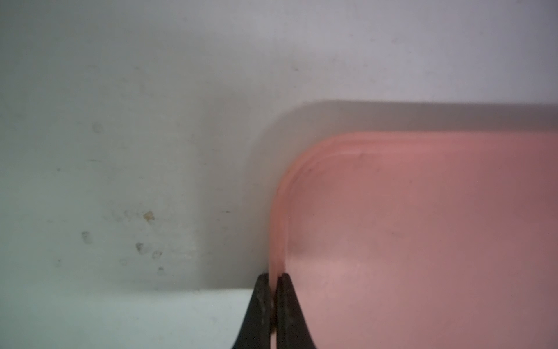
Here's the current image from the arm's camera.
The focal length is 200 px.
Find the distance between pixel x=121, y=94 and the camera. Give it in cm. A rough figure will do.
around 7 cm
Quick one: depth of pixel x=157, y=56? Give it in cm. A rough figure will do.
around 7 cm
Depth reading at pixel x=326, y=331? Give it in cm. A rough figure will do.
around 11 cm
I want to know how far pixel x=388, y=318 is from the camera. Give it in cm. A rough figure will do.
around 11 cm
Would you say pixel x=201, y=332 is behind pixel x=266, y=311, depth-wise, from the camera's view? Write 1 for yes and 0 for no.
1
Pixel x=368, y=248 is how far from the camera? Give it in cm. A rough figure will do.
around 10 cm
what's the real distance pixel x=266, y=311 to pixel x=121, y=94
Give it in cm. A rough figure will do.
around 9 cm
